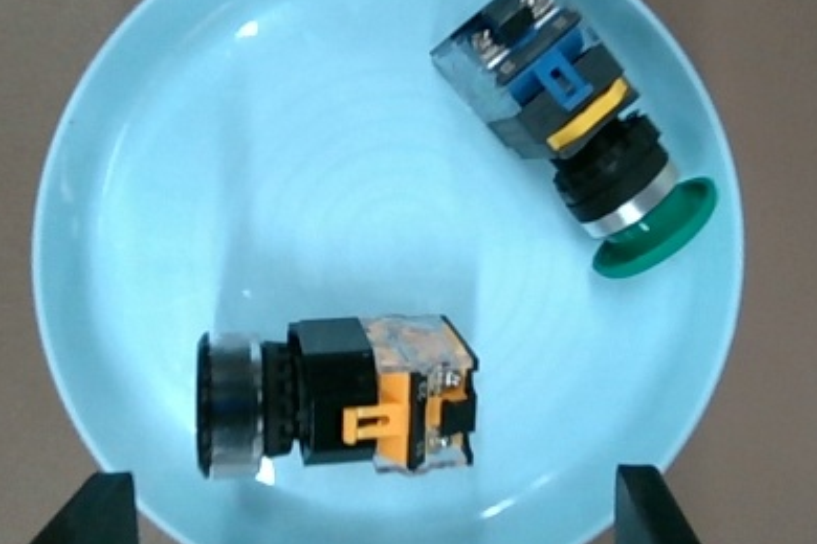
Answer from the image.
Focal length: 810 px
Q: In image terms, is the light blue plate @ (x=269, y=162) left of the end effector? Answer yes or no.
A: Yes
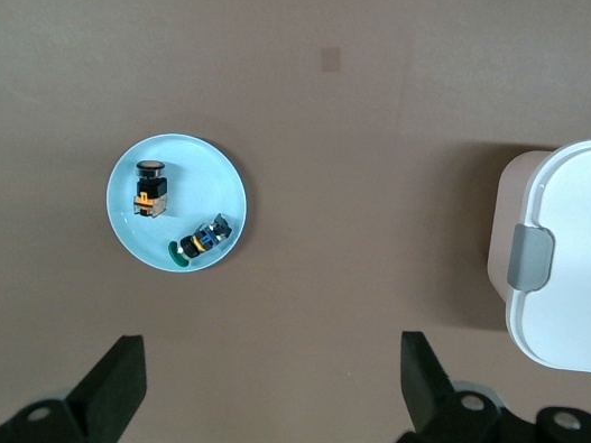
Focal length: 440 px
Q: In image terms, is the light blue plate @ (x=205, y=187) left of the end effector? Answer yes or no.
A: Yes
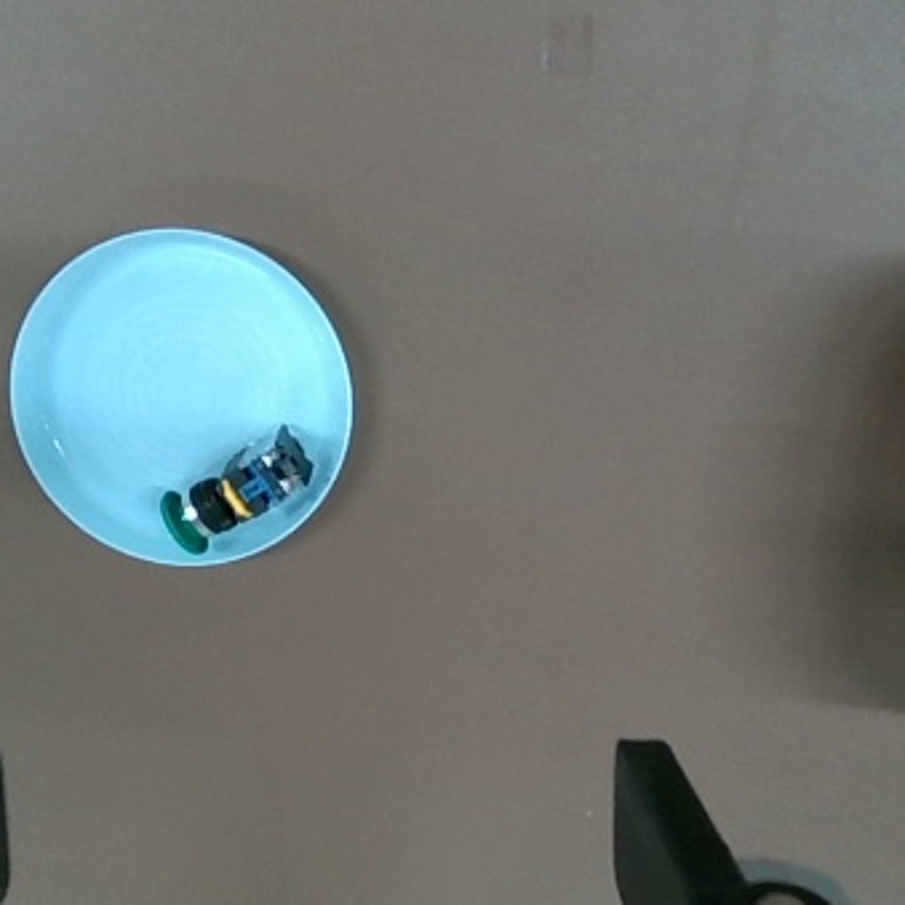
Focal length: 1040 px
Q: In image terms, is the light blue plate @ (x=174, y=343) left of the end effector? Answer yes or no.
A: Yes
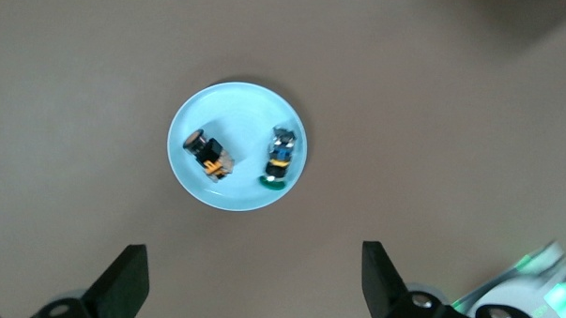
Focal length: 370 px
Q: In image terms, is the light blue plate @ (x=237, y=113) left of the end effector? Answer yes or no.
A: Yes
